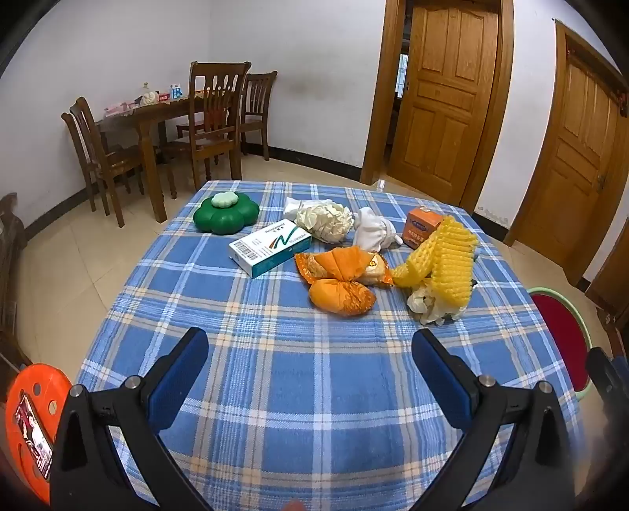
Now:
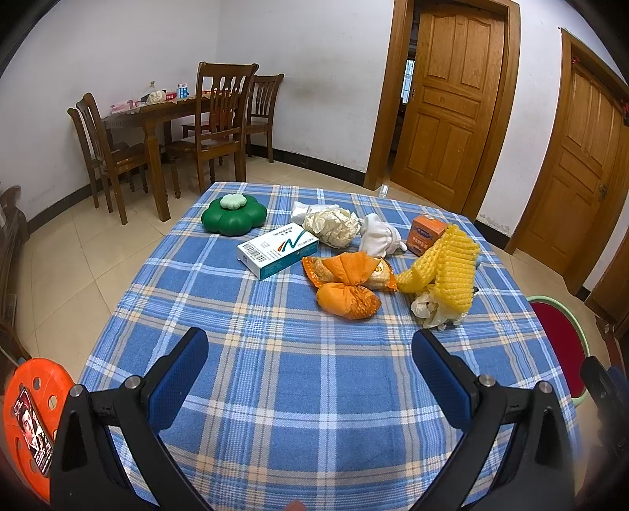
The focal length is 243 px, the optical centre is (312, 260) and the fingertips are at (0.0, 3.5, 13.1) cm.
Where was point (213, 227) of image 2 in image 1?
[205, 225]
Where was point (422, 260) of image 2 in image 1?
[417, 253]
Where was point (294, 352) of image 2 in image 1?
[287, 351]
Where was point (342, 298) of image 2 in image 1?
[335, 294]
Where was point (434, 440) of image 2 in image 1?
[434, 440]
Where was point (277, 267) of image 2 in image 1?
[269, 265]
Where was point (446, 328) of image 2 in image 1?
[444, 323]
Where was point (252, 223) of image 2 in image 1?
[244, 221]
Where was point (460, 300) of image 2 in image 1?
[457, 293]
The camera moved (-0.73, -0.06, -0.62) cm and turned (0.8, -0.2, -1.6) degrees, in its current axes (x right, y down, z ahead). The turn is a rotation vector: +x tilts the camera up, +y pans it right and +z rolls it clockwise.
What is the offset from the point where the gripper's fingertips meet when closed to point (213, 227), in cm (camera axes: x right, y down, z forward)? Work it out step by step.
Match in image 1: (205, 225)
Lens distortion: small
With the camera's turn undone = (205, 225) rotated by (-0.8, 0.2, 1.6) degrees = (207, 226)
Parallax in x = 207 − 213 = -6 px, too small to triangulate
Estimated depth ≈ 31.5 cm
Right of the camera ≈ -13.7 cm
Down from the camera ≈ -4.6 cm
From the fingertips = (right, down, depth) − fingertips = (-13.7, -4.6, 31.5) − (0.0, 3.5, 13.1) = (-13.7, -8.1, 18.4) cm
Between the fingers? no
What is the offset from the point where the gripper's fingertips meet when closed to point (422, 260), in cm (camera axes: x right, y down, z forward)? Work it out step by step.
Match in image 1: (417, 253)
Lens distortion: small
With the camera's turn undone = (417, 253) rotated by (-0.8, 0.2, 1.6) degrees = (418, 259)
Parallax in x = 418 − 422 = -4 px, too small to triangulate
Estimated depth ≈ 22.3 cm
Right of the camera ≈ 10.9 cm
Down from the camera ≈ 0.0 cm
From the fingertips = (right, down, depth) − fingertips = (10.9, 0.0, 22.3) − (0.0, 3.5, 13.1) = (10.9, -3.5, 9.2) cm
Between the fingers? no
